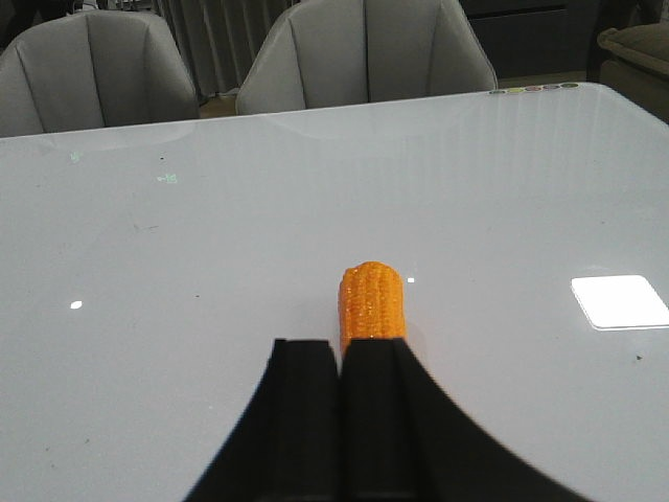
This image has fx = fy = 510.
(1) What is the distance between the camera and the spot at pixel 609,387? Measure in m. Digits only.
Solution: 0.315
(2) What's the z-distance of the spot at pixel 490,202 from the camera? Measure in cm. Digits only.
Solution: 53.2
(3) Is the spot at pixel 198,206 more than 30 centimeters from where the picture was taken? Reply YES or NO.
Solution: YES
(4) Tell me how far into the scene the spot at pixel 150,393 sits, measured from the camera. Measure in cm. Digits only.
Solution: 35.0
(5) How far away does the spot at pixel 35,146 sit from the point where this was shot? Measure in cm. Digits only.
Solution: 86.6
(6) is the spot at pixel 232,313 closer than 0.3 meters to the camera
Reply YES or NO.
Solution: NO
